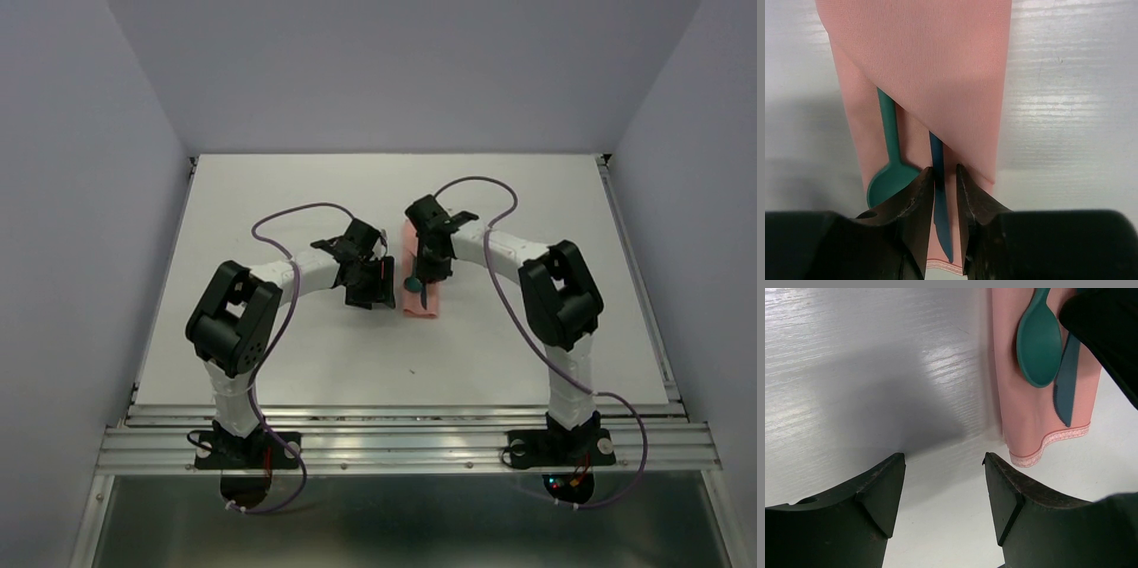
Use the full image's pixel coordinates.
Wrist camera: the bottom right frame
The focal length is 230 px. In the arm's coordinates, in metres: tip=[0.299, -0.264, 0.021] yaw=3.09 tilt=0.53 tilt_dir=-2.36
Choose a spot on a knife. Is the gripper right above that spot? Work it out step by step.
Knife: at (1066, 381)
Going straight down, the gripper lands at: (938, 446)
Gap right in the picture ≈ 0.090 m
Gap up in the picture ≈ 0.040 m
Picture right, in the arm's axes = (cos(yaw), sin(yaw)) = (cos(3.09), sin(3.09)) = (-0.999, 0.052)
Picture up, in the arm's axes = (-sin(yaw), cos(yaw)) = (-0.052, -0.999)
Move = gap right × picture right + gap up × picture up = 0.090 × (-0.999, 0.052) + 0.040 × (-0.052, -0.999) = (-0.092, -0.035) m
Target = tip + move = (0.299, -0.264) + (-0.092, -0.035) = (0.207, -0.299) m
Distance to move = √((-0.092)² + (-0.035)²) = 0.098 m
Lined up (within 0.02 m)? 0.098 ≥ 0.02, so no
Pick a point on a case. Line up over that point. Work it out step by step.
Case: at (1027, 416)
Going straight down, the gripper lands at: (938, 446)
Gap right in the picture ≈ 0.059 m
Gap up in the picture ≈ 0.020 m
Picture right, in the arm's axes = (cos(yaw), sin(yaw)) = (cos(3.09), sin(3.09)) = (-0.999, 0.052)
Picture up, in the arm's axes = (-sin(yaw), cos(yaw)) = (-0.052, -0.999)
Move = gap right × picture right + gap up × picture up = 0.059 × (-0.999, 0.052) + 0.020 × (-0.052, -0.999) = (-0.060, -0.017) m
Target = tip + move = (0.299, -0.264) + (-0.060, -0.017) = (0.239, -0.281) m
Distance to move = √((-0.060)² + (-0.017)²) = 0.062 m
Already lined up (within 0.02 m)? 0.062 ≥ 0.02, so no
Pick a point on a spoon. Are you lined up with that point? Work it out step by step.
Spoon: at (1039, 341)
Going straight down, the gripper lands at: (938, 446)
Gap right in the picture ≈ 0.058 m
Gap up in the picture ≈ 0.068 m
Picture right, in the arm's axes = (cos(yaw), sin(yaw)) = (cos(3.09), sin(3.09)) = (-0.999, 0.052)
Picture up, in the arm's axes = (-sin(yaw), cos(yaw)) = (-0.052, -0.999)
Move = gap right × picture right + gap up × picture up = 0.058 × (-0.999, 0.052) + 0.068 × (-0.052, -0.999) = (-0.061, -0.065) m
Target = tip + move = (0.299, -0.264) + (-0.061, -0.065) = (0.238, -0.329) m
Distance to move = √((-0.061)² + (-0.065)²) = 0.089 m
Lined up (within 0.02 m)? 0.089 ≥ 0.02, so no
